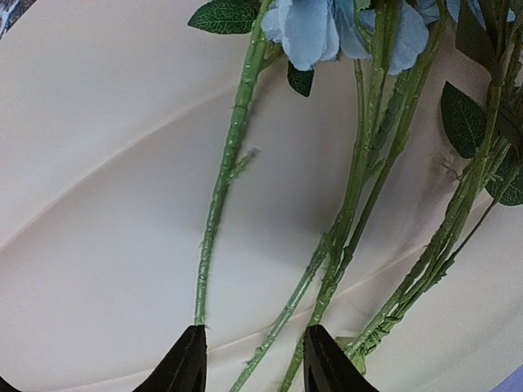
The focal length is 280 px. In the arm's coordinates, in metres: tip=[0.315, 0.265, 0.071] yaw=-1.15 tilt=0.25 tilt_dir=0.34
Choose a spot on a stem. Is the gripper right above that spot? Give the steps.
Stem: at (253, 64)
Going straight down, the gripper lands at: (253, 275)
Offset right in the image ~ 0.000 m
Offset up in the image ~ 0.104 m
Image right, in the arm's axes = (cos(yaw), sin(yaw)) = (cos(-1.15), sin(-1.15)) = (0.408, -0.913)
Image up, in the arm's axes = (-sin(yaw), cos(yaw)) = (0.913, 0.408)
Move = offset right * image right + offset up * image up = 0.000 * (0.408, -0.913) + 0.104 * (0.913, 0.408) = (0.095, 0.042) m
Goal = tip + move = (0.315, 0.265) + (0.095, 0.042) = (0.410, 0.307) m
Distance to move = sqrt(0.095**2 + 0.042**2) = 0.104 m
Lined up (within 0.02 m)? 0.104 >= 0.02, so no
